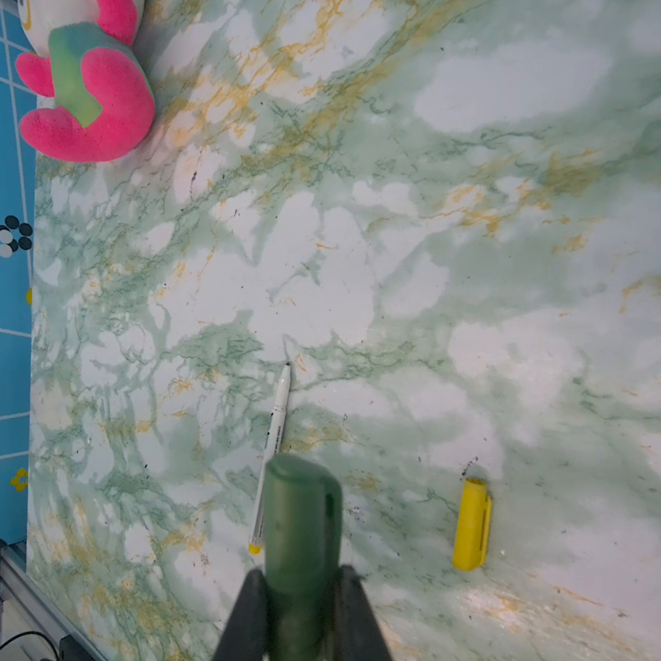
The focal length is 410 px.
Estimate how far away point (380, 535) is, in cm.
23.9
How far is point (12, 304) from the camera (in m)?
0.586
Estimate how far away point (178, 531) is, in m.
0.353
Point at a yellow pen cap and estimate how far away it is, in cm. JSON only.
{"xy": [471, 546], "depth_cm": 19.9}
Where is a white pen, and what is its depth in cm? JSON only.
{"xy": [283, 383], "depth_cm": 27.4}
